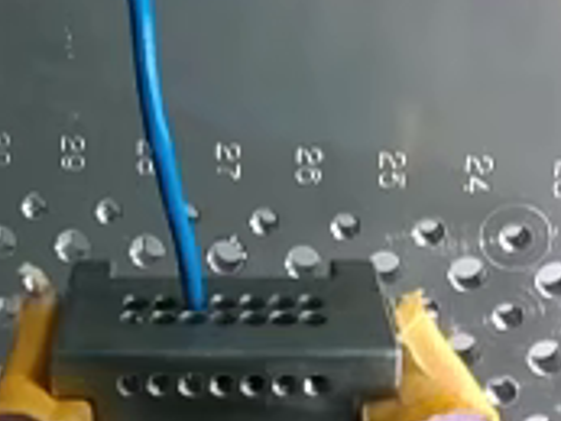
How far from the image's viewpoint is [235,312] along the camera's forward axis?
0.12 meters

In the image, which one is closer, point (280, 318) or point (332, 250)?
point (280, 318)

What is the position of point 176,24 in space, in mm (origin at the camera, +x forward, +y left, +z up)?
(233, 25, 45)

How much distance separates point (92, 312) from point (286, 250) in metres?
0.13

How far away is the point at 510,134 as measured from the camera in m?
0.23

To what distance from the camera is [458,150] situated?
0.23 meters

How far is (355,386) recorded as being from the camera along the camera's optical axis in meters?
0.12

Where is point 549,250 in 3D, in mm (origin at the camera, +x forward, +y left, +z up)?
(239, -64, -10)

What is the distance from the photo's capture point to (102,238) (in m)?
0.25

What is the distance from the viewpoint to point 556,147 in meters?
0.23

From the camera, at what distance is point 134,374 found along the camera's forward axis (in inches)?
4.51

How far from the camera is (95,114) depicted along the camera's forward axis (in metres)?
0.24

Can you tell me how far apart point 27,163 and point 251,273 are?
64mm

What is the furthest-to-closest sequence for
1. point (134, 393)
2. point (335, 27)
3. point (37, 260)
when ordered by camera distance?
point (37, 260)
point (335, 27)
point (134, 393)

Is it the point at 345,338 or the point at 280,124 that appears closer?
the point at 345,338

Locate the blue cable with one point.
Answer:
(141, 24)

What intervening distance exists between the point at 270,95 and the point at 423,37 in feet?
0.12
